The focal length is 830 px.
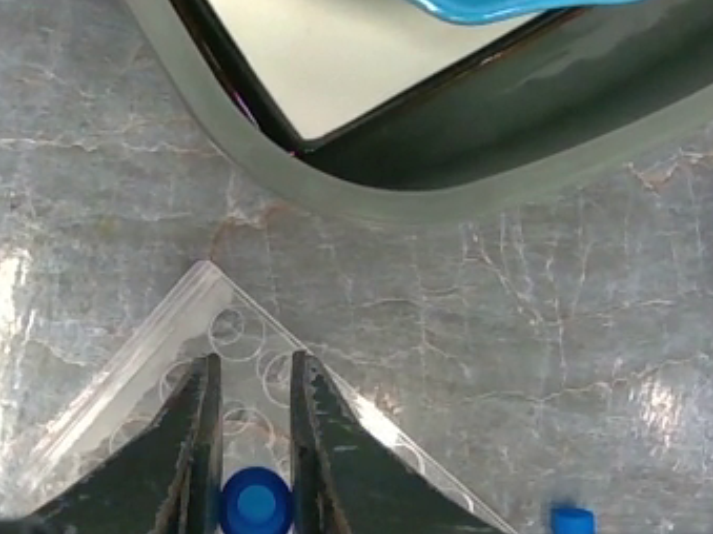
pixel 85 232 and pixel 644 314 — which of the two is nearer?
pixel 85 232

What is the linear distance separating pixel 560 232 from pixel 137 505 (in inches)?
8.32

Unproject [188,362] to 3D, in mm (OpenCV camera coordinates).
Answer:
(-50, 28, 239)

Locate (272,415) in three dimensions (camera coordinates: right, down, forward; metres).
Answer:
(-0.025, 0.044, 0.245)

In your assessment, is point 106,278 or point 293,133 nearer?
point 293,133

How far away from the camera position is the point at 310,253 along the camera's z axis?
0.249 meters

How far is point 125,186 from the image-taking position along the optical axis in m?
0.235

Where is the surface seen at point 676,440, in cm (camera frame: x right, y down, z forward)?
(10.4, 5.7, 28.1)

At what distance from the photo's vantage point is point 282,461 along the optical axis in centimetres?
24.5

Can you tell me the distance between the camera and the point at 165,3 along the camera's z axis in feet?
0.576

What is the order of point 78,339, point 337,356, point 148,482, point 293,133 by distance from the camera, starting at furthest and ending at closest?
point 337,356, point 78,339, point 293,133, point 148,482

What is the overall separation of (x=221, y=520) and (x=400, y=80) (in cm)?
13.2

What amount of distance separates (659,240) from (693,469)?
77 mm

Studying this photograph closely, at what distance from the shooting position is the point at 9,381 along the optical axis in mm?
226

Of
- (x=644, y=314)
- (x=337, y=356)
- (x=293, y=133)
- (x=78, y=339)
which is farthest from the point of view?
(x=644, y=314)

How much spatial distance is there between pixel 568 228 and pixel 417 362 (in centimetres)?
6.6

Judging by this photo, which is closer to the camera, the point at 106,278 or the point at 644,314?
the point at 106,278

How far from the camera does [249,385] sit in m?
0.244

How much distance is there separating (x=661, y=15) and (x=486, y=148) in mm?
78

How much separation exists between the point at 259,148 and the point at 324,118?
35 mm

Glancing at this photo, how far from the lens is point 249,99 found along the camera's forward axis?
0.208 m

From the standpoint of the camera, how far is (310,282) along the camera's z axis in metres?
0.249

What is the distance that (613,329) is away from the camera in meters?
0.275
